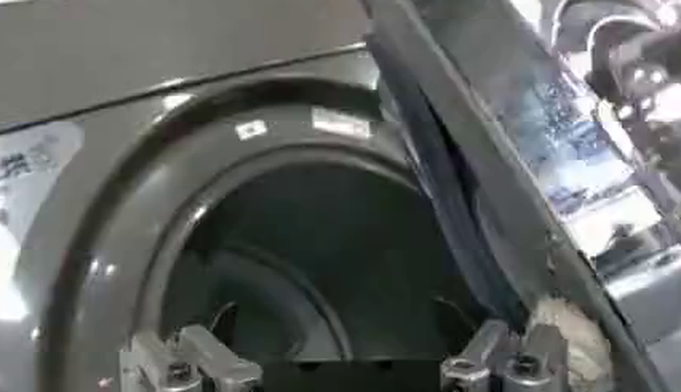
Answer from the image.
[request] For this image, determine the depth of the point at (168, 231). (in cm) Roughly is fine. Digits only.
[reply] 47
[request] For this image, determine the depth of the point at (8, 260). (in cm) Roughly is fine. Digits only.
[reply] 40
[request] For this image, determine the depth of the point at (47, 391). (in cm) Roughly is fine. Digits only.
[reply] 39
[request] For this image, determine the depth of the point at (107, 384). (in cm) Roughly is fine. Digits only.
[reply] 41
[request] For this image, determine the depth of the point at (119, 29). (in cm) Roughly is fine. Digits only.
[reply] 53
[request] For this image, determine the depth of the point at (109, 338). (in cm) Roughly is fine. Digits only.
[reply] 42
